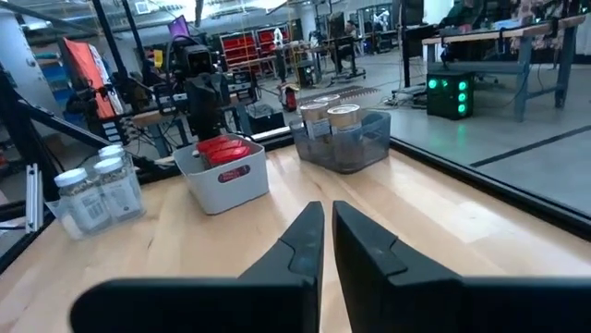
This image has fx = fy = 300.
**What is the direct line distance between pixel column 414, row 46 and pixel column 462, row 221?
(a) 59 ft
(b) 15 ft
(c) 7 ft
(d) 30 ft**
b

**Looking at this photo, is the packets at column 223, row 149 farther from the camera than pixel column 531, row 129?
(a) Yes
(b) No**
b

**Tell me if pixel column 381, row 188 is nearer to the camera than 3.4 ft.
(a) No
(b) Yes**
b

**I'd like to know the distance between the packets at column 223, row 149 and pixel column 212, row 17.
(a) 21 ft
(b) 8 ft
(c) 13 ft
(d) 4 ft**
c

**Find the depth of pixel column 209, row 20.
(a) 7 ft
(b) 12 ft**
b

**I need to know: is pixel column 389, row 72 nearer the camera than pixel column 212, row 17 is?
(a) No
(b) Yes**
a

